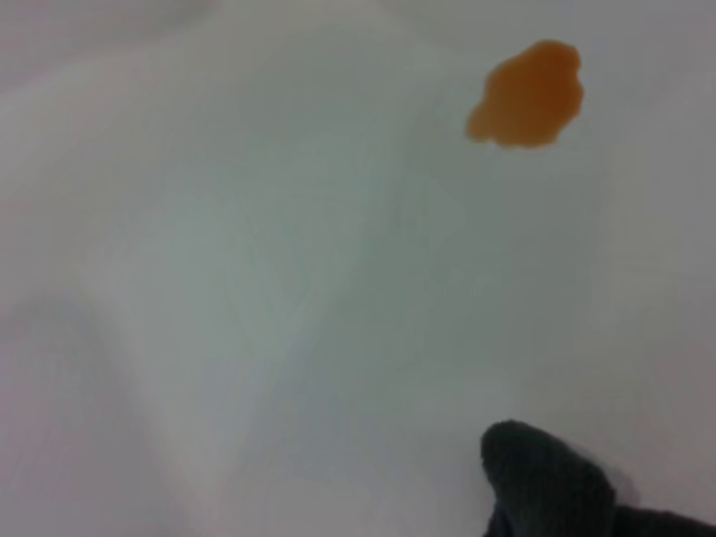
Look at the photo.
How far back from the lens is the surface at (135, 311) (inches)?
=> 10.9 in
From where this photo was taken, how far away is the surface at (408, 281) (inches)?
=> 9.9 in
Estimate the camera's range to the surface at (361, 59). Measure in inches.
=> 11.7 in
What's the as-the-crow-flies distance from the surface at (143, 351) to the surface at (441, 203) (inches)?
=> 5.2 in
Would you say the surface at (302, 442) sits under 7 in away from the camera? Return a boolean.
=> false
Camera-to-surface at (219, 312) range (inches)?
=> 10.6 in
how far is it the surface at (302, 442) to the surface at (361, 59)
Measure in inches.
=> 6.5 in
